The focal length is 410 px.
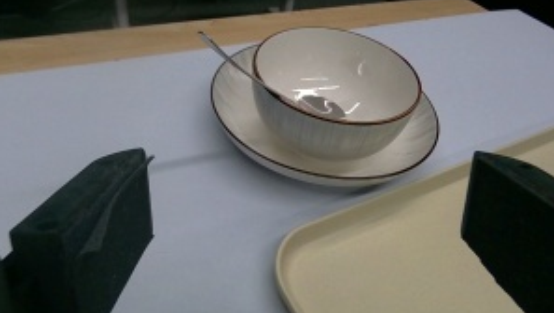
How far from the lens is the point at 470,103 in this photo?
0.408 m

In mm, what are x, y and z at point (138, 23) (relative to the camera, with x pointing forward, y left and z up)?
(1691, 585, 564)

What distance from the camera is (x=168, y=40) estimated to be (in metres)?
0.448

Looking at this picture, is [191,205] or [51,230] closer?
[51,230]

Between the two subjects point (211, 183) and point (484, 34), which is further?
point (484, 34)

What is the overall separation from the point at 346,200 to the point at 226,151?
0.312 ft

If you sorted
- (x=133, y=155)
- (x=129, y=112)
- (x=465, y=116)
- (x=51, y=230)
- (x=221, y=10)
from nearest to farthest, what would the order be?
(x=51, y=230) → (x=133, y=155) → (x=129, y=112) → (x=465, y=116) → (x=221, y=10)

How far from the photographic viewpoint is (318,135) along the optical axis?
0.247 m

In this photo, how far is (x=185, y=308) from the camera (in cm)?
21.9

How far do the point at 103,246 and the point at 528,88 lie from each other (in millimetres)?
496

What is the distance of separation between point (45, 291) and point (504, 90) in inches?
18.75

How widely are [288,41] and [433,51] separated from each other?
25.0cm

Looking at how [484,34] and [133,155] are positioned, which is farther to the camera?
[484,34]

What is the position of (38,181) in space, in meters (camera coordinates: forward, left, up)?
(0.261, 0.156, -0.016)

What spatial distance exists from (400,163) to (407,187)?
0.066 feet

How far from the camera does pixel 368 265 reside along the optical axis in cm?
25.3

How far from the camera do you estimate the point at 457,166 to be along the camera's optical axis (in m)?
0.313

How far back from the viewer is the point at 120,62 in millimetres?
368

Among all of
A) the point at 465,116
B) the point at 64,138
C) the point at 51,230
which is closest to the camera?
the point at 51,230

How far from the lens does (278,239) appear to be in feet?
0.849

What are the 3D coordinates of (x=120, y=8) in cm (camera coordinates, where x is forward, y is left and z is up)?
(151.2, 59.4, 56.2)

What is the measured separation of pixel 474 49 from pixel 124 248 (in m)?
0.518

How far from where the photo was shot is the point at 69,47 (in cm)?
40.7
